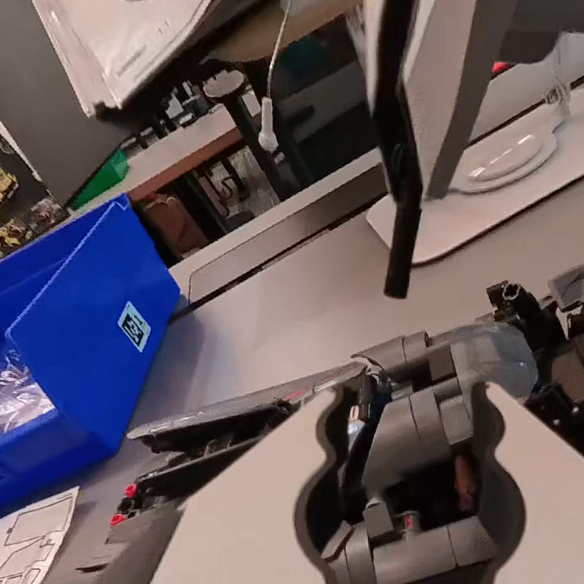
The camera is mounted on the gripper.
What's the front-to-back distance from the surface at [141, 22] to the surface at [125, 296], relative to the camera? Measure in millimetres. 130 millimetres
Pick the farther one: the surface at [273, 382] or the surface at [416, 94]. the surface at [273, 382]
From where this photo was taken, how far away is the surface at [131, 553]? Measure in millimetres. 85 millimetres
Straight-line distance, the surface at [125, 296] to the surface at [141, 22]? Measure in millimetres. 210 millimetres
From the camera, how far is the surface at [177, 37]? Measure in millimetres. 394 millimetres
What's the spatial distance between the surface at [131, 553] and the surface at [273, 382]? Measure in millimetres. 310 millimetres
